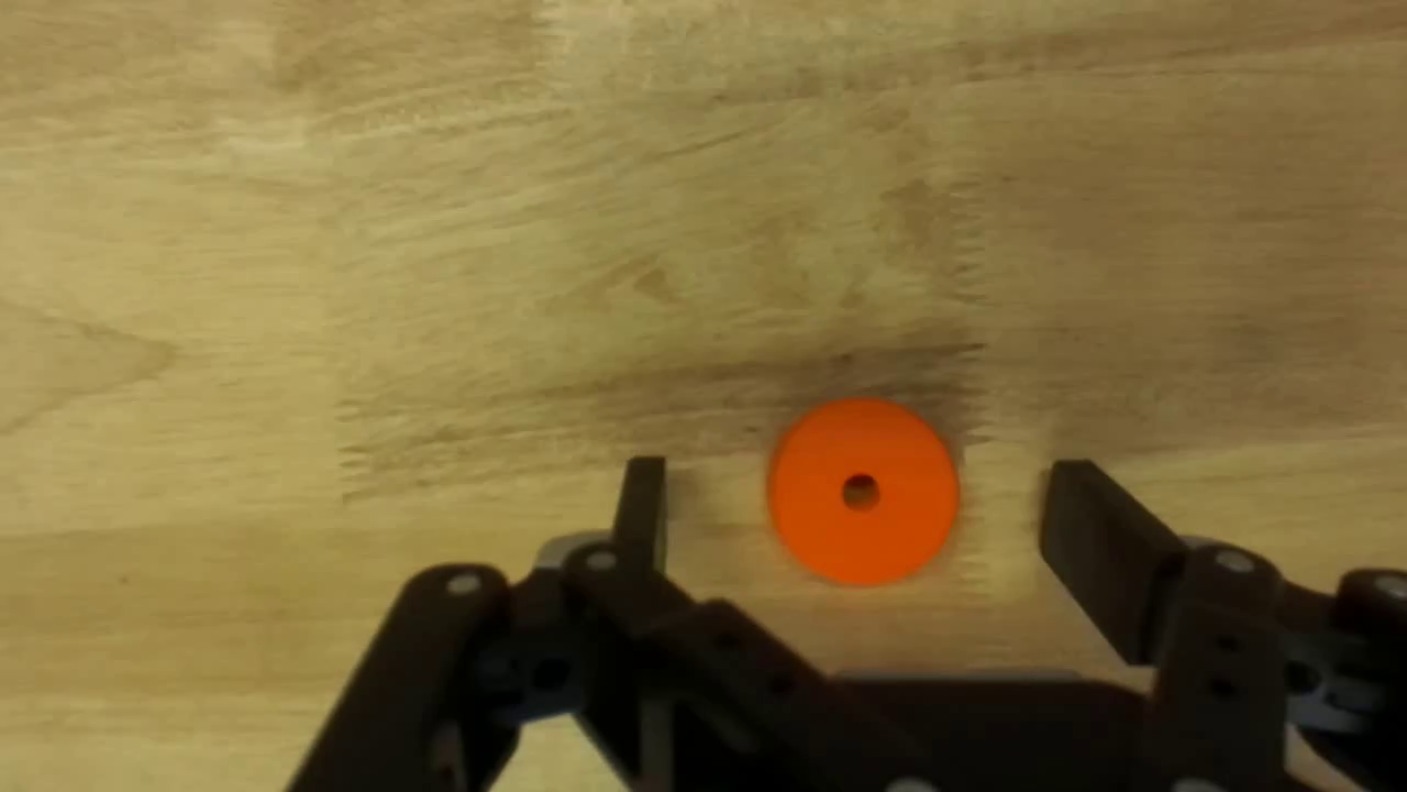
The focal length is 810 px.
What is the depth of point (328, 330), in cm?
17.0
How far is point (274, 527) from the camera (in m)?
0.173
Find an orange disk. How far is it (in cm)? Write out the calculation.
Position in the image: (862, 482)
Edges: (768, 491), (957, 491)
Size in pixels = 957 − 768 = 189 px
Physical size ≈ 3.7 cm
Depth = focal length × physical size / size in pixels = 810 × 3.7 / 189 = 15.9 cm
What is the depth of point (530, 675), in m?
0.113
